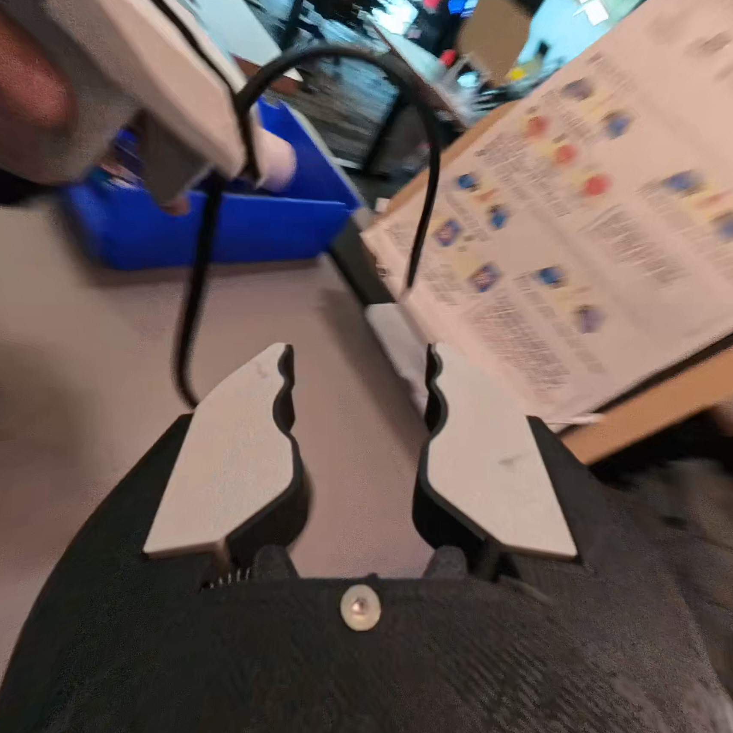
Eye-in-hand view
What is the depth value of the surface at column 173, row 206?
Approximately 5.8 inches.
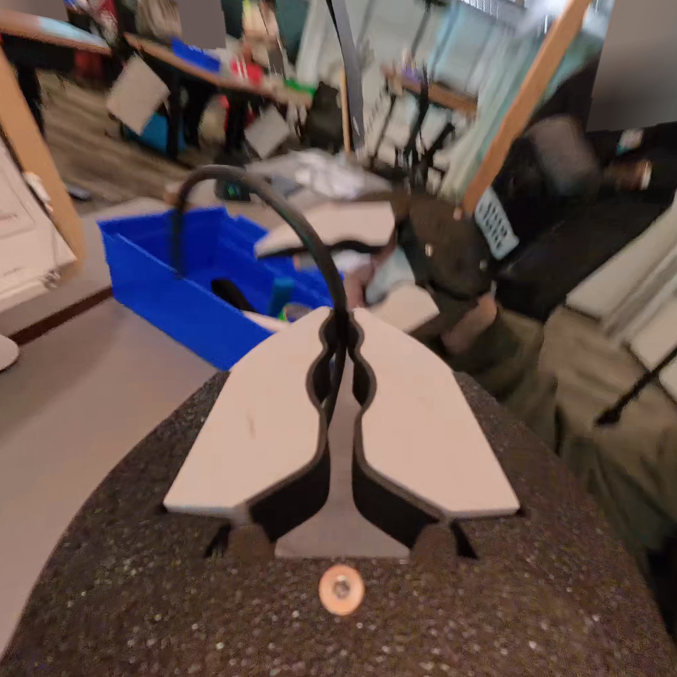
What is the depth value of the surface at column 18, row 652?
Approximately 1.8 inches.
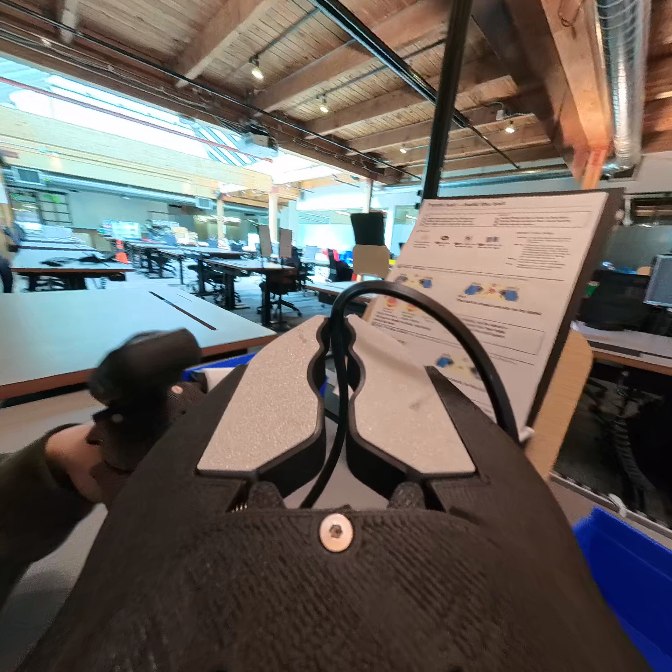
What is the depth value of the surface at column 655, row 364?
Approximately 43.9 inches.
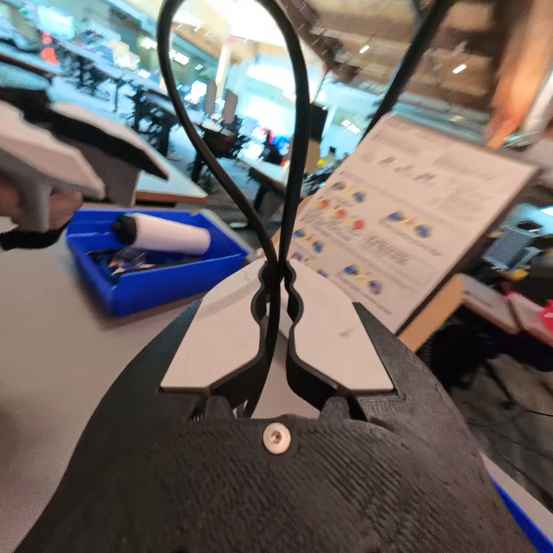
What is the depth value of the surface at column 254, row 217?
Approximately 4.4 inches.
